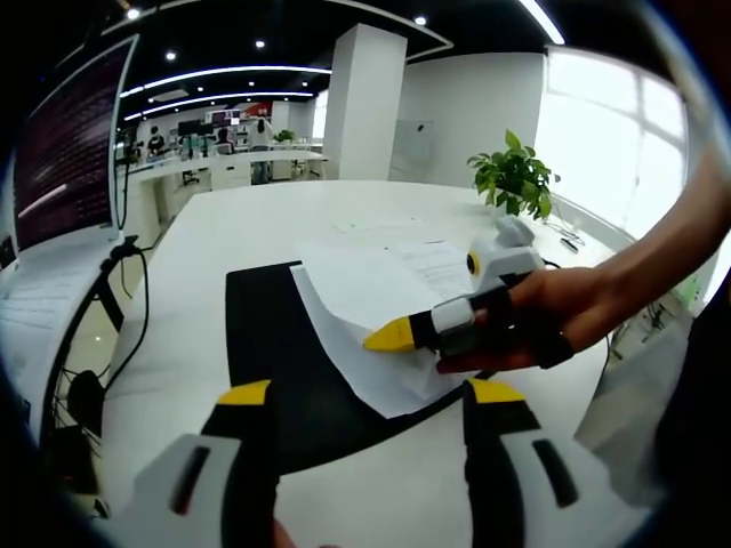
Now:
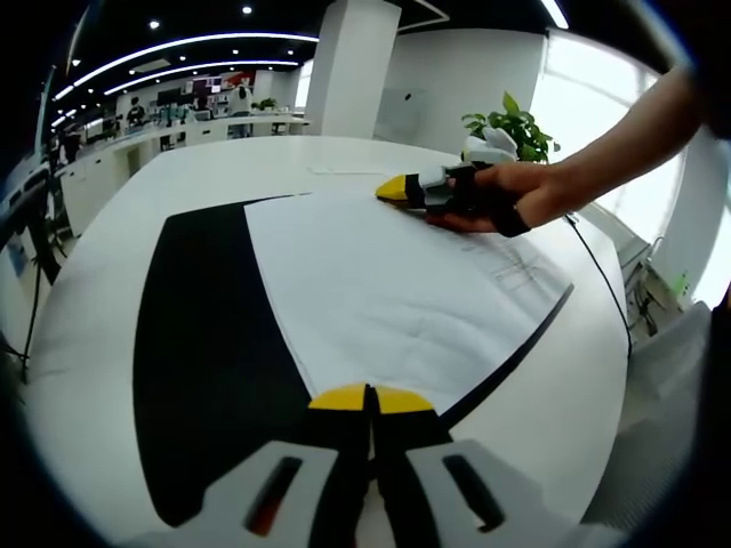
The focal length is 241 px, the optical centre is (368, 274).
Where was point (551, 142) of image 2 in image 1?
[551, 174]
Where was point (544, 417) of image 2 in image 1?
hidden
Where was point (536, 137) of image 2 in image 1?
[537, 171]
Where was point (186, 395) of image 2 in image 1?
[275, 400]
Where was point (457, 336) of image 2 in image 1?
hidden
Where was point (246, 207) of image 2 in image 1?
[291, 268]
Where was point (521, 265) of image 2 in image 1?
hidden
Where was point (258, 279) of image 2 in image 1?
[312, 328]
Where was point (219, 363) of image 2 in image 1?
[295, 381]
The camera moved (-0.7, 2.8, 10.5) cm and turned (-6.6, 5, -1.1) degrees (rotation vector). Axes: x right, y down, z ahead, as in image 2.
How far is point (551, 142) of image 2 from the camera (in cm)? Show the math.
Same point in image 1: (551, 174)
Lens distortion: too large to triangulate
Estimated depth ≈ 62.0 cm
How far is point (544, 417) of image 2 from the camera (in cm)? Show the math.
Same point in image 1: hidden, so can't triangulate
Estimated depth ≈ 11.4 cm
